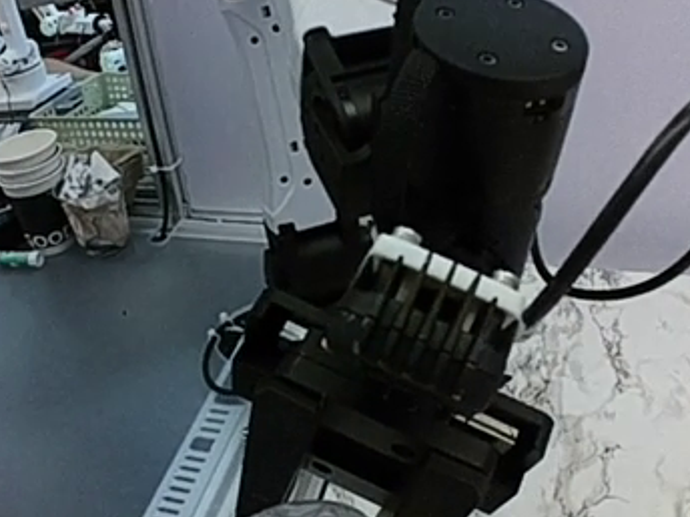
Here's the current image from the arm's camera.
the spot at pixel <368, 319> camera distance: 12.9 centimetres
sensor-to-spot at pixel <117, 233> distance: 79.5 centimetres
depth to the spot at pixel <27, 67>: 124.2 centimetres
